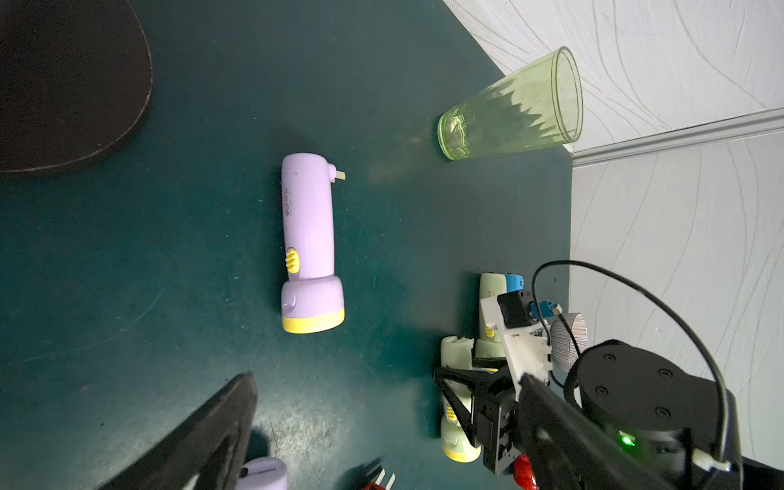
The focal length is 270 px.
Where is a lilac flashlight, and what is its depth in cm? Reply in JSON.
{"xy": [311, 295], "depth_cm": 19.1}
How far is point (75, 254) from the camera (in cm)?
14.6
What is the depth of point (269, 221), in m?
0.212
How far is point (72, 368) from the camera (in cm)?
14.4
